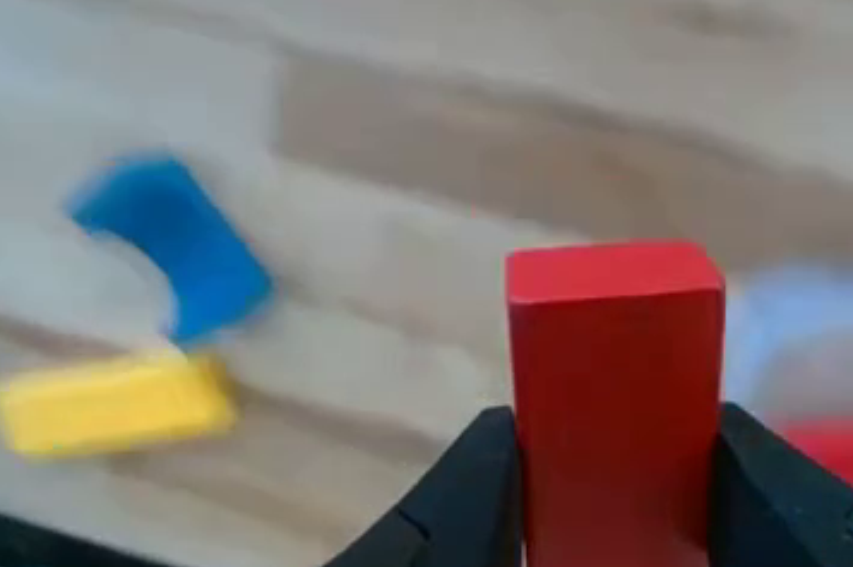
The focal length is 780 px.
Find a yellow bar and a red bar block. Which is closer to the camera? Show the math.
Yellow bar: pixel (116, 404), depth ≈ 30.2 cm
Red bar block: pixel (613, 303), depth ≈ 8.7 cm
Comparison: 8.7 < 30.2
Closer: red bar block
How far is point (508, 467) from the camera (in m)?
0.086
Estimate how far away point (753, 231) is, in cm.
26.5
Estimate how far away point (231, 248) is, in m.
0.283
